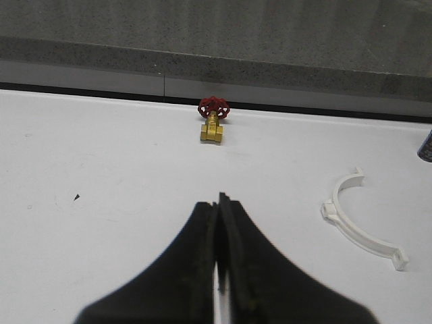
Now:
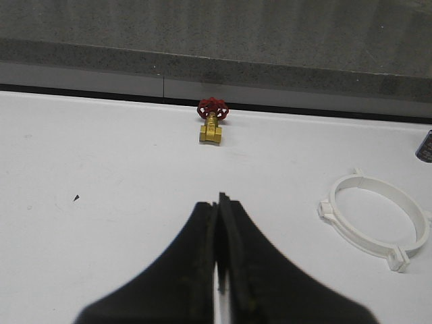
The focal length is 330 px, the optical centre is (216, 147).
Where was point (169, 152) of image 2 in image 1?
[169, 152]
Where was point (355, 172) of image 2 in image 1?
[357, 171]
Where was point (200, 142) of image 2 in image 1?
[201, 141]
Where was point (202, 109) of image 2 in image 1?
[203, 108]
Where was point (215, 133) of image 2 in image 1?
[216, 132]
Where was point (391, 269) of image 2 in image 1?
[397, 269]
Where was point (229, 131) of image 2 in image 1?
[230, 131]
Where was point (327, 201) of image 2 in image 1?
[330, 202]
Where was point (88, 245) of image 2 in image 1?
[88, 245]
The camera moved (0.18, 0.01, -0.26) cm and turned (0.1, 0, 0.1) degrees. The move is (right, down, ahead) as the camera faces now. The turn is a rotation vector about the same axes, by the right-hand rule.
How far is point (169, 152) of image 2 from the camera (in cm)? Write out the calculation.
Match in image 1: (169, 152)
Lens distortion: small
Corrected for the turn = (169, 152) rotated by (-0.1, 0, -0.1) degrees = (169, 153)
Disparity in y = 153 - 152 = 1 px, too small to triangulate
Depth: about 49.6 cm
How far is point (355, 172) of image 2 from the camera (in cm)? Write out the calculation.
Match in image 1: (357, 171)
Lens distortion: small
Corrected for the turn = (357, 171) rotated by (-0.1, 0, -0.1) degrees = (357, 171)
Disparity in x = 357 - 355 = 2 px, too small to triangulate
Depth: about 47.9 cm
